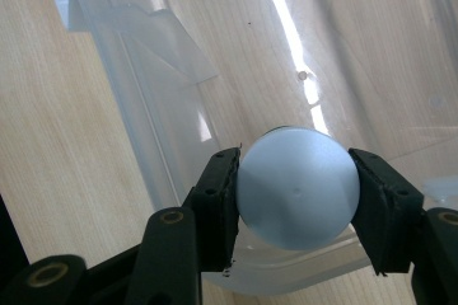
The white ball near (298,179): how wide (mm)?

Maybe 38 mm.

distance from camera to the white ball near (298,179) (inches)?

About 3.3 in.

